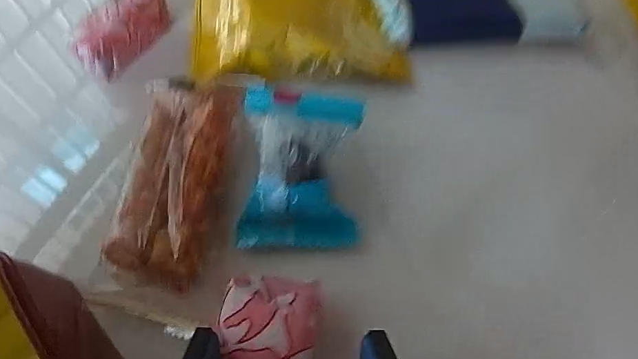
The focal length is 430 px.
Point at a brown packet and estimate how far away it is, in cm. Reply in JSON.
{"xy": [176, 183], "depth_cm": 15.3}
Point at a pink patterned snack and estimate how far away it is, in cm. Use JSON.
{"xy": [269, 349], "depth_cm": 12.5}
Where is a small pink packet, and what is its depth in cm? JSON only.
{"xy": [123, 24], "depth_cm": 17.1}
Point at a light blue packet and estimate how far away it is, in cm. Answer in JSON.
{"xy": [297, 170], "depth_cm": 14.8}
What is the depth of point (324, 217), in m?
0.153
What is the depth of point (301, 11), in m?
0.175
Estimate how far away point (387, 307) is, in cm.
15.3
